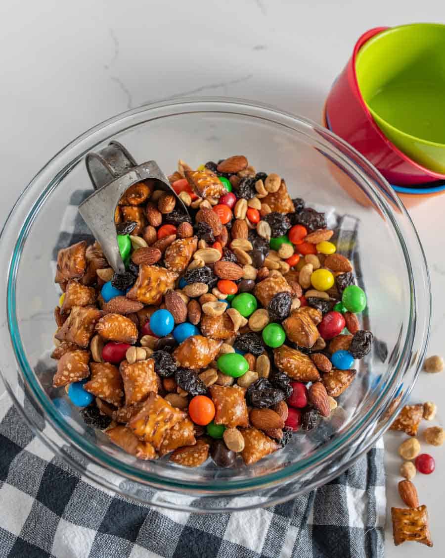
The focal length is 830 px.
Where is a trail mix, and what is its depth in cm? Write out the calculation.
Pixel: (210, 319)
Edges: (69, 396), (334, 249)
Size in pixels = √((334 − 69)² + (396 − 249)²) = 303 px
Physical size ≈ 20.4 cm
Distance = focal length × physical size ÷ size in pixels = 830 × 20.4 ÷ 303 = 55.9 cm
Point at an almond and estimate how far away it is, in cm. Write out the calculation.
Pixel: (265, 419)
Edges: (249, 416), (283, 422)
Size in pixels = √((283 − 249)² + (422 − 416)²) = 35 px
Physical size ≈ 2.3 cm
Distance = focal length × physical size ÷ size in pixels = 830 × 2.3 ÷ 35 = 54.5 cm
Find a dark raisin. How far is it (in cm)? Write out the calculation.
Pixel: (264, 394)
Edges: (246, 391), (285, 396)
Size in pixels = √((285 − 246)² + (396 − 391)²) = 39 px
Physical size ≈ 2.5 cm
Distance = focal length × physical size ÷ size in pixels = 830 × 2.5 ÷ 39 = 53.2 cm
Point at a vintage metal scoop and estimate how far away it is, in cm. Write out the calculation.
Pixel: (111, 190)
Edges: (110, 264), (125, 149)
Size in pixels = √((125 − 110)² + (264 − 149)²) = 116 px
Physical size ≈ 7.7 cm
Distance = focal length × physical size ÷ size in pixels = 830 × 7.7 ÷ 116 = 55.1 cm
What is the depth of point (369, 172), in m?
0.59
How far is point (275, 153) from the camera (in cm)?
65.1
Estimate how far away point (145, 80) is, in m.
0.68
